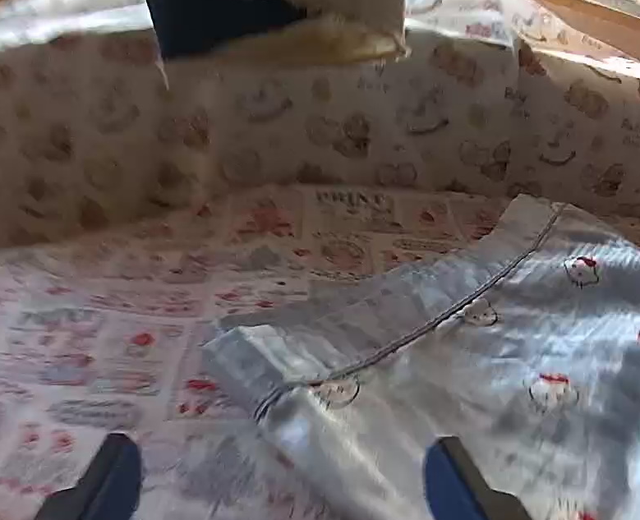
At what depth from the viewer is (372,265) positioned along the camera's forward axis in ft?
1.067

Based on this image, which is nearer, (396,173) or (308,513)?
(308,513)

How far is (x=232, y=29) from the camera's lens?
0.981ft

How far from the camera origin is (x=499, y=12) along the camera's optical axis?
0.385 metres

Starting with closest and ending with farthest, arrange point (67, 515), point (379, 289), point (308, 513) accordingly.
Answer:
point (67, 515)
point (308, 513)
point (379, 289)

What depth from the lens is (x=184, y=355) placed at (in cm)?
24.2

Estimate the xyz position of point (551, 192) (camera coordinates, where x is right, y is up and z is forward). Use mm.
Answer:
(214, 65, 430)

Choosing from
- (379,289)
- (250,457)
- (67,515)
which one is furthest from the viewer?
(379,289)

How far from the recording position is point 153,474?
0.587 ft

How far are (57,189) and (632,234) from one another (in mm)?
536

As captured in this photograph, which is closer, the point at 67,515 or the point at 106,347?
the point at 67,515

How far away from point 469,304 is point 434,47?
211 millimetres

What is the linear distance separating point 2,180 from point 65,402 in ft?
0.996

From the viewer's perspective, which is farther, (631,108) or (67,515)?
(631,108)

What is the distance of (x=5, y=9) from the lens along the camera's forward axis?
0.399m

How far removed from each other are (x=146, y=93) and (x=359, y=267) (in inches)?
8.88

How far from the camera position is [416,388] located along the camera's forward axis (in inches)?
8.90

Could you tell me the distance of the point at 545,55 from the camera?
0.373 metres

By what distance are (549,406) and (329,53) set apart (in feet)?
0.809

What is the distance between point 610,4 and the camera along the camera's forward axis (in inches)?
19.30

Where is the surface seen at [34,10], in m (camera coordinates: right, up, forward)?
(-0.272, 0.256, 0.397)

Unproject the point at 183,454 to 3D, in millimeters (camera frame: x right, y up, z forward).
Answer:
(-55, -78, 188)

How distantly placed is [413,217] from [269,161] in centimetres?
12.6
